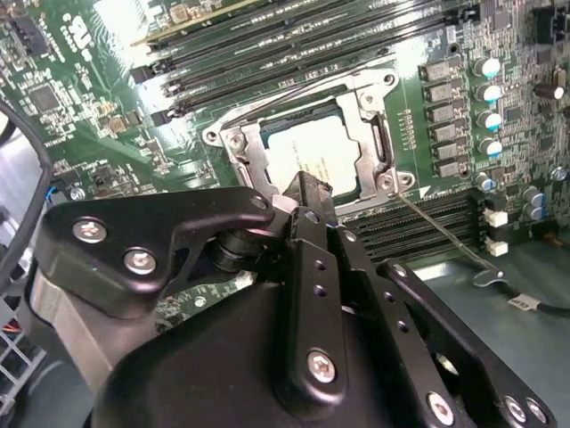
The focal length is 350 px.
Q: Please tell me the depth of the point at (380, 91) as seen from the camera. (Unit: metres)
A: 0.175 metres
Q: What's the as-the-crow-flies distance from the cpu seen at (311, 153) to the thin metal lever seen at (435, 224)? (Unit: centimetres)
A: 9.0 centimetres
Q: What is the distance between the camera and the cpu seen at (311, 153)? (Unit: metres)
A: 0.185 metres
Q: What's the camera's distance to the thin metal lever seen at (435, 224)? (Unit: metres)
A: 0.211 metres
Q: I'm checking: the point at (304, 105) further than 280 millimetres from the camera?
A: No
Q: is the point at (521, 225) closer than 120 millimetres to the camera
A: No
